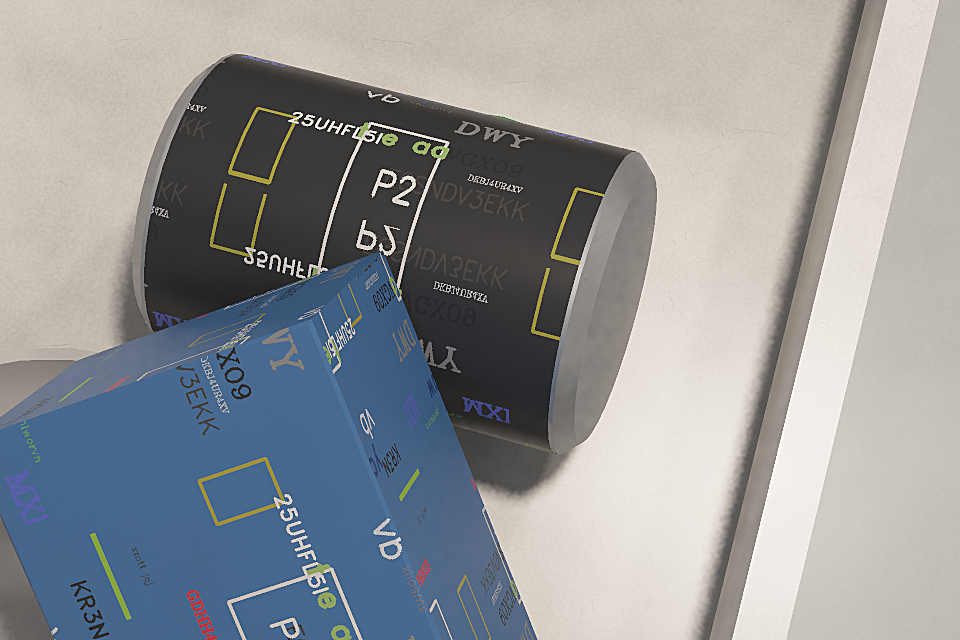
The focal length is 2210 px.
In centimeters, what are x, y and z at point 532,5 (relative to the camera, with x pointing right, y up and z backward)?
(1.4, 8.6, -60.4)

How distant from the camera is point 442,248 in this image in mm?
495

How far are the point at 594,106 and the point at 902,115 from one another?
103 millimetres

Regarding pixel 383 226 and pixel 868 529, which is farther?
pixel 868 529

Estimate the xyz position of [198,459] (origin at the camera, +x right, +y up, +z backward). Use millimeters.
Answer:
(-56, -28, -441)

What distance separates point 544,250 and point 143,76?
16.3cm

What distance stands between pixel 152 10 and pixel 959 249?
0.228 metres

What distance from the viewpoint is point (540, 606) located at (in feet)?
1.892

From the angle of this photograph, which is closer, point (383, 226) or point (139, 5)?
point (383, 226)

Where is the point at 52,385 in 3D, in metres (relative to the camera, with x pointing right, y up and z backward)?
(-0.094, -0.014, -0.485)

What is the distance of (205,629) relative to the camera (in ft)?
1.474

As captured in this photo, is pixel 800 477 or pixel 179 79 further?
pixel 179 79

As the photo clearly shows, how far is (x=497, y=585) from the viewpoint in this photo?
0.493m

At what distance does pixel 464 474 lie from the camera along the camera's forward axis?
49.7cm

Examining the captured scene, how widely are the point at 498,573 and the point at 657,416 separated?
0.102 metres

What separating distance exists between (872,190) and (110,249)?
0.207 meters

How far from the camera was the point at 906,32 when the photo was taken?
52.5 cm

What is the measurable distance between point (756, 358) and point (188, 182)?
6.53 inches

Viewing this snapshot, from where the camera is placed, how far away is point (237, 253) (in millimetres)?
506

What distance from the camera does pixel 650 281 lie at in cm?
59.0

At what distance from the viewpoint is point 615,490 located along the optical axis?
0.581m
